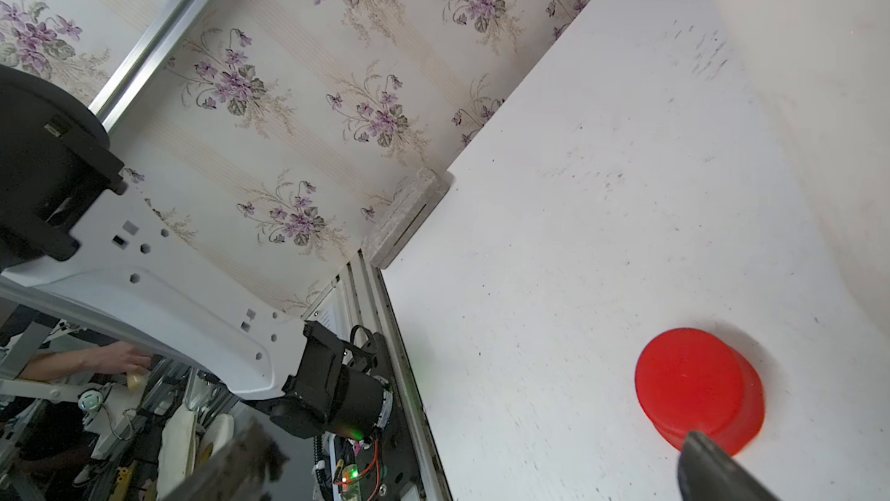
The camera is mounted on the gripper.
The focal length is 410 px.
Operator: Is the target, the red lid, left or right of where the fingers are?
A) left
B) right
Robot: B) right
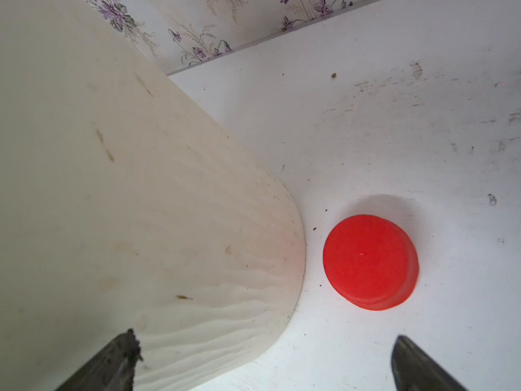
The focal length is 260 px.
Operator: Is the target, the red lid, left or right of where the fingers are?
A) left
B) right
Robot: B) right
